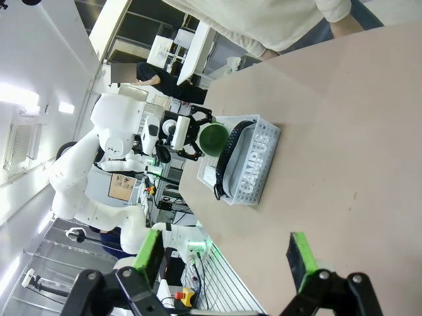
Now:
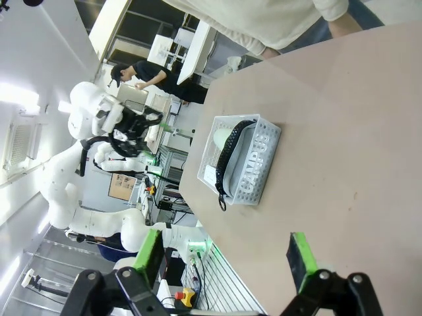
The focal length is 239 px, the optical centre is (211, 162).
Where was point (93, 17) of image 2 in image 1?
[93, 17]
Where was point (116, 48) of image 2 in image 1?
[116, 48]
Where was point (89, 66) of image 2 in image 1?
[89, 67]
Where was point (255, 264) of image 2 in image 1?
[255, 264]
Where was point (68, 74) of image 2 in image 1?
[68, 74]
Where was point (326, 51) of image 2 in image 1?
[325, 52]
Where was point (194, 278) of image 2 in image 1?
[193, 278]
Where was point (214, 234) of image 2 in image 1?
[214, 233]
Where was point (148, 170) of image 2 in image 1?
[148, 170]
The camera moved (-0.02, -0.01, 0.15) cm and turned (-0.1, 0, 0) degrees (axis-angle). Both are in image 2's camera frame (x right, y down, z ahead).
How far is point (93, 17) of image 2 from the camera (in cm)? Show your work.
Same point in image 1: (93, 17)
Lens distortion: too large to triangulate
Depth by eye ≈ 464.9 cm
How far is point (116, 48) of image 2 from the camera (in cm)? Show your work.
Same point in image 1: (116, 48)
Lens distortion: too large to triangulate
Depth by eye ≈ 589.7 cm
